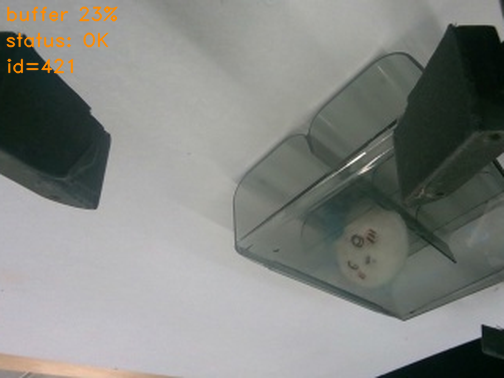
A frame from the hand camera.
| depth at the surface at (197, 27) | 14.4 centimetres. |
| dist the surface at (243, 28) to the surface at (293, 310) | 28.3 centimetres. |
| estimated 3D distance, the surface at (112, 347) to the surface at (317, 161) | 32.1 centimetres. |
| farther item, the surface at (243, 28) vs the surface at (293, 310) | The surface at (293, 310). |
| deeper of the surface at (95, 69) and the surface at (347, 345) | The surface at (347, 345). |
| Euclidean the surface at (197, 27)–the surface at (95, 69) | 4.9 centimetres. |
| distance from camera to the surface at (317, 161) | 16.0 centimetres. |
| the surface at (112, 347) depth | 36.4 centimetres. |
